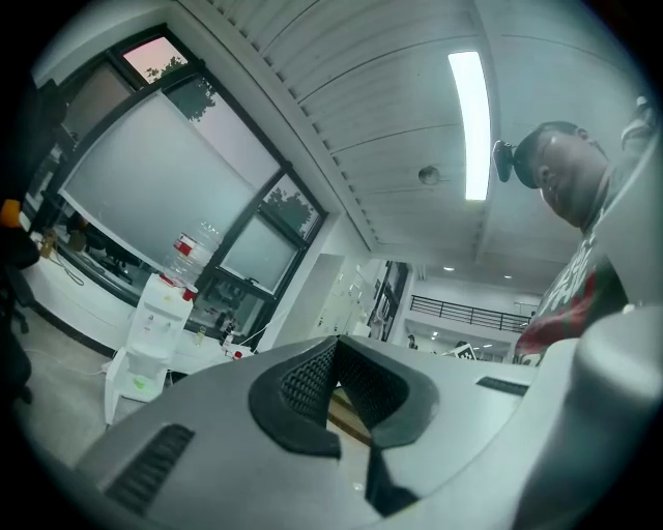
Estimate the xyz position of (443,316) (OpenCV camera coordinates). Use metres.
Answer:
(4.425, 2.162, 5.350)

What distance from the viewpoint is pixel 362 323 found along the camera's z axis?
7.185ft

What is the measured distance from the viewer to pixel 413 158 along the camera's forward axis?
135.7 centimetres

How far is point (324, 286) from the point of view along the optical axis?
1.656 metres

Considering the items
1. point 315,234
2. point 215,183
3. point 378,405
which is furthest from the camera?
point 315,234

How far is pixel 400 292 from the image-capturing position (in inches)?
248.13

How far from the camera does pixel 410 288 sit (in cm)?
627.6

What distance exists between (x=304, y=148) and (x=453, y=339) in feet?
24.422

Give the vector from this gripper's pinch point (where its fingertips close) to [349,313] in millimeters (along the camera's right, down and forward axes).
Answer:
(196, 585, 1799)

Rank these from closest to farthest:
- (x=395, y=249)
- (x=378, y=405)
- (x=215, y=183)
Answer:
(x=378, y=405), (x=215, y=183), (x=395, y=249)

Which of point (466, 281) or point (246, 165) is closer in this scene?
point (246, 165)

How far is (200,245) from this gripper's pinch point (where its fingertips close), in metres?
1.031

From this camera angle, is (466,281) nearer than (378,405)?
No

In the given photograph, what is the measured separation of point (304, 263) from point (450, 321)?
20.763ft

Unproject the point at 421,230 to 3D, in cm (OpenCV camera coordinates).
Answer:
(134.2, -49.4, 219.6)

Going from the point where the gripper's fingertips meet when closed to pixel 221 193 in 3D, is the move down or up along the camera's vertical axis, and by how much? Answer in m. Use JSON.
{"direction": "up", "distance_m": 0.740}

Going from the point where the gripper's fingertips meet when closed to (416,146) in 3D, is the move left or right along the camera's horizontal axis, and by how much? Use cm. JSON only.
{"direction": "right", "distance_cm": 81.2}

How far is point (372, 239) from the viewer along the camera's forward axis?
2858 mm

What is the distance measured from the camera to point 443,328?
5.164m

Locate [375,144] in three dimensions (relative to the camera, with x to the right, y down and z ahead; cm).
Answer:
(44.7, -125.8, 140.6)

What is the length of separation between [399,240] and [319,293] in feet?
5.950

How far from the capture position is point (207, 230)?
789 millimetres

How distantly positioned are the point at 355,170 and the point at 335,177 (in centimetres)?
28.3

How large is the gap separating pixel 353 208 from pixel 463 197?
57.93 inches

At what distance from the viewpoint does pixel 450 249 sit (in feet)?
7.286

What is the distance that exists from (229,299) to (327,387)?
1.896 meters

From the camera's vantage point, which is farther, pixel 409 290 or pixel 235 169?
pixel 409 290
